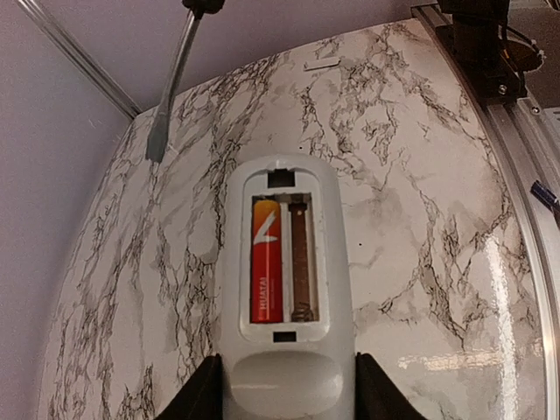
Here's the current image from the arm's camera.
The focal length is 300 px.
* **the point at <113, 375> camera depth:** 0.302m.
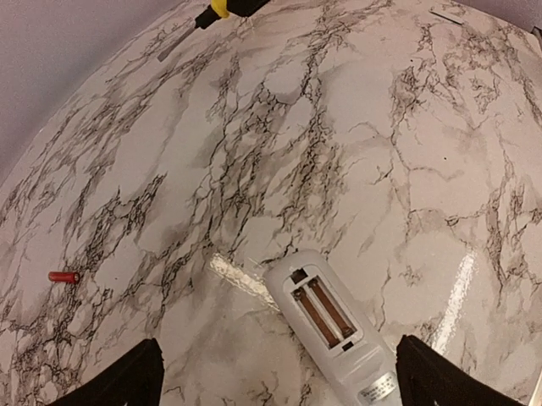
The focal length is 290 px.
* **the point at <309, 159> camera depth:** 0.249m.
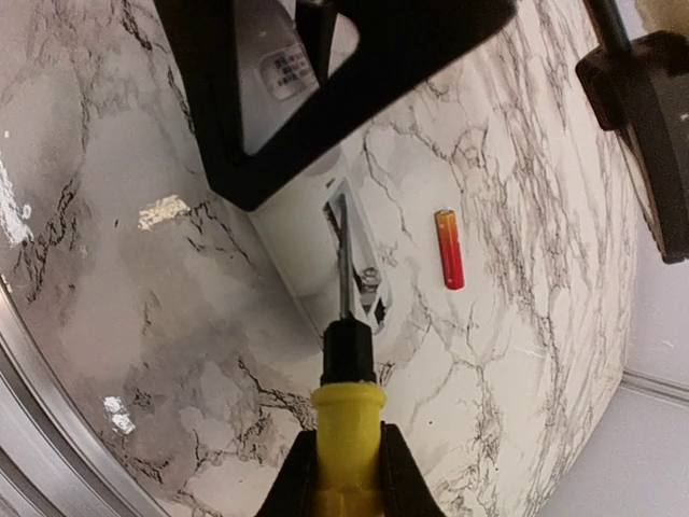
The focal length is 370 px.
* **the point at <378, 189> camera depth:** 0.167m.
